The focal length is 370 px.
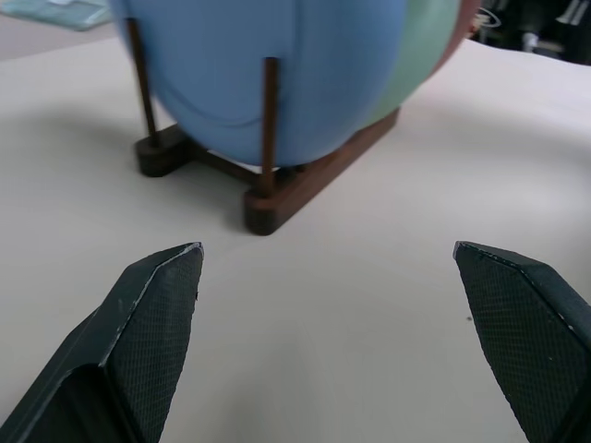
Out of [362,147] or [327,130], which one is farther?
[362,147]

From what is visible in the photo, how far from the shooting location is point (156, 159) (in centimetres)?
24.7

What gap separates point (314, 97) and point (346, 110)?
0.055 ft

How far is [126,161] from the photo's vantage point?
26.5 cm

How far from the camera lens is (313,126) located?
0.181 m

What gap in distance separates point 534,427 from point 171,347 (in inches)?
2.89

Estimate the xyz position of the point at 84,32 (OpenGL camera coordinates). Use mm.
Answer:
(-290, 262, -495)

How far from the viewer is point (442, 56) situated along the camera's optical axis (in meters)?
0.264

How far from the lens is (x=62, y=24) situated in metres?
0.502

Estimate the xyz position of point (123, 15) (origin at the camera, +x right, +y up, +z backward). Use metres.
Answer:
(-0.097, 0.118, -0.203)

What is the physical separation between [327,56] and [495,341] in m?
0.127

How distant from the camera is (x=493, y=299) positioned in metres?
0.084

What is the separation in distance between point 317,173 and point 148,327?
18.8 cm

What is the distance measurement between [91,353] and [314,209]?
19.5 centimetres

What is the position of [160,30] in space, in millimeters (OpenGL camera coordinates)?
(-73, 104, -195)

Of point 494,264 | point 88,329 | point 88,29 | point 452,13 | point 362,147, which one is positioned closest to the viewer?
point 88,329

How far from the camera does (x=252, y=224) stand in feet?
0.707

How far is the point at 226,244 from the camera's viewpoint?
0.696 feet

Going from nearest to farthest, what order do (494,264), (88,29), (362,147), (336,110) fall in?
(494,264)
(336,110)
(362,147)
(88,29)

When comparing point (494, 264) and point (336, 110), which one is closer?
point (494, 264)

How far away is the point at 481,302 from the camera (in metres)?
0.089

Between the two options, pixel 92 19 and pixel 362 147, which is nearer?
pixel 362 147

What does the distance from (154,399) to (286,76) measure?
14.3 cm
